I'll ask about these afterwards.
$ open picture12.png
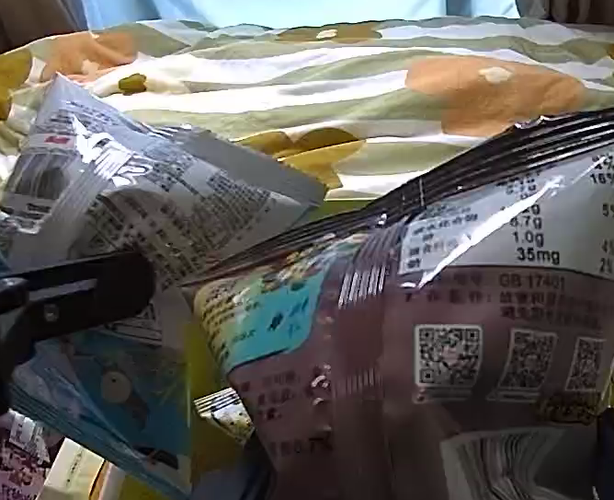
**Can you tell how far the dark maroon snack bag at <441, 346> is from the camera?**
8.4 centimetres.

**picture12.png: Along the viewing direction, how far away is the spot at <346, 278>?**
9.8 centimetres.

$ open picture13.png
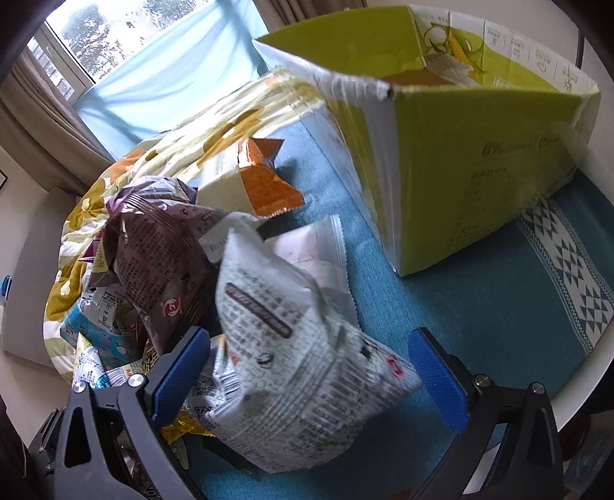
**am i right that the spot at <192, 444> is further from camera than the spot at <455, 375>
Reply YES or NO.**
YES.

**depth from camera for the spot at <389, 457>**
10.1 centimetres.

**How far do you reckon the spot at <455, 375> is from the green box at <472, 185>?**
7.0 centimetres.

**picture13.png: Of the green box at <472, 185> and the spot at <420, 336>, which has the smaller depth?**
The green box at <472, 185>.

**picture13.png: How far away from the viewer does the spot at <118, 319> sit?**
14.9 centimetres.

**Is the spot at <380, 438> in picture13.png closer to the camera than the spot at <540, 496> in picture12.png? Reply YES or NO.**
NO.

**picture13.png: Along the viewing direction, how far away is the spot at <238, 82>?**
101.2 centimetres.

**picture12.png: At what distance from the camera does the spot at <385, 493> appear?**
8.5 centimetres.

